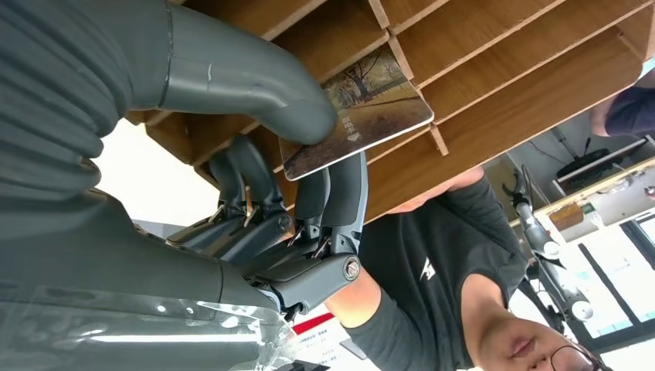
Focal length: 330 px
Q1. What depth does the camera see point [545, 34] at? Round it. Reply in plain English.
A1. The estimated depth of point [545, 34] from the camera is 16 centimeters.

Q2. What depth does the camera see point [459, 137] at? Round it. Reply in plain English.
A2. The estimated depth of point [459, 137] from the camera is 19 centimeters.

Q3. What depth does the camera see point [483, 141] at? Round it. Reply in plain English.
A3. The estimated depth of point [483, 141] from the camera is 19 centimeters.

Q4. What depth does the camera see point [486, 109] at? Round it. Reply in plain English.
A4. The estimated depth of point [486, 109] from the camera is 19 centimeters.

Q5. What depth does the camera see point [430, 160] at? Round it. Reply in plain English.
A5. The estimated depth of point [430, 160] from the camera is 20 centimeters.

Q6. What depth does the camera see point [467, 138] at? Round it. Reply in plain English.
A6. The estimated depth of point [467, 138] from the camera is 19 centimeters.

